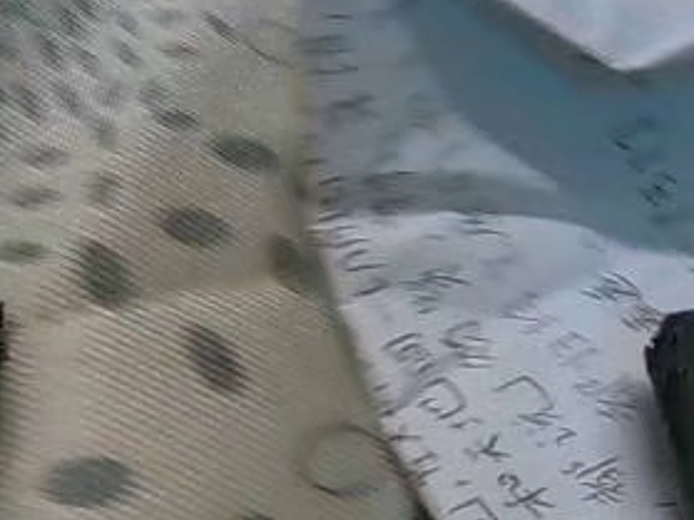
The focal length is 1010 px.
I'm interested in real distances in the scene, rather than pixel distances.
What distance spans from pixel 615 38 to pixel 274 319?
0.164ft

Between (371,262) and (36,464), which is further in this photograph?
(371,262)

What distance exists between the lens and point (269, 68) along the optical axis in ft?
0.45

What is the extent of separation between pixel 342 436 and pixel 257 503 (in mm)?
13

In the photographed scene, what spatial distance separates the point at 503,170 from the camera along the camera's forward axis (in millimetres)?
127

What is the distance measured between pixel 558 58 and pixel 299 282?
39mm

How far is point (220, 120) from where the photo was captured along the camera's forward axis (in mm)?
127

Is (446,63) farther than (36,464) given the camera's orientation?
Yes

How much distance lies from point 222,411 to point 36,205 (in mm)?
30

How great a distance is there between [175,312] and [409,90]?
0.128 feet

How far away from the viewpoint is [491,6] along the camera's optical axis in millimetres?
117

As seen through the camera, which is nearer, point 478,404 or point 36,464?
point 36,464

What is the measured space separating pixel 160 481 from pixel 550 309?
53 millimetres

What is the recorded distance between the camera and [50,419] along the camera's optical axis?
0.308ft

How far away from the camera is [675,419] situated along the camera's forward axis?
103 millimetres

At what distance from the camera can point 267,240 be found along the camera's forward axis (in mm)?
119

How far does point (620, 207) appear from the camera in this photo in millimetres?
132

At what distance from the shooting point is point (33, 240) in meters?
0.10

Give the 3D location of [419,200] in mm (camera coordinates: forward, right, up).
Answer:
(125, 8, 7)

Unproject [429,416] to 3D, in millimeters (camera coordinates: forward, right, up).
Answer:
(111, 9, -17)

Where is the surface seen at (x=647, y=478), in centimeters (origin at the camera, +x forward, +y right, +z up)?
(10.7, 3.0, -2.3)
